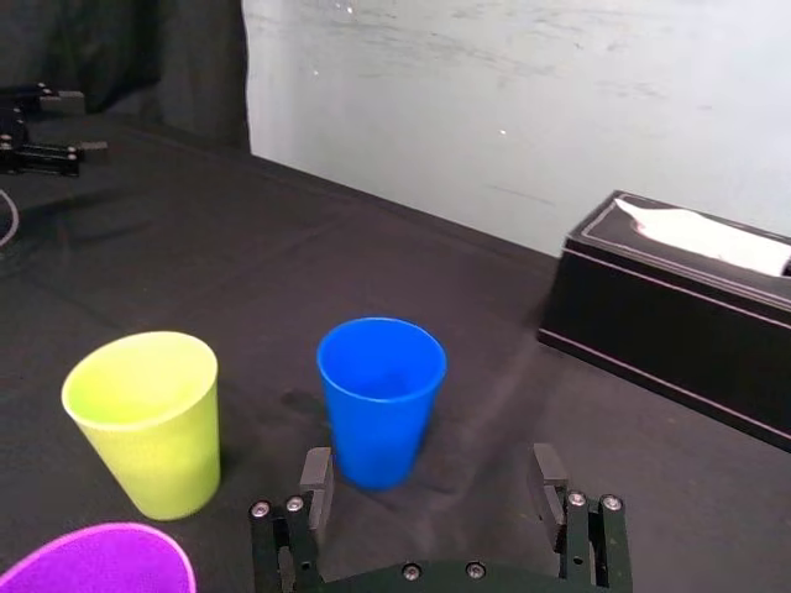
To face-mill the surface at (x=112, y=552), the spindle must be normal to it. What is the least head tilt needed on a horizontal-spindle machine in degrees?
6
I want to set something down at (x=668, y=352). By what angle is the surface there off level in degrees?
88
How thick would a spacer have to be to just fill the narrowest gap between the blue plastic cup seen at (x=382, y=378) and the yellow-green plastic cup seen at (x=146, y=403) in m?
0.048
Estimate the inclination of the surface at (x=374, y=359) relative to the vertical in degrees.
9
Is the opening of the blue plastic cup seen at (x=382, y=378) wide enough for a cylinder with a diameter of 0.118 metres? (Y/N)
N
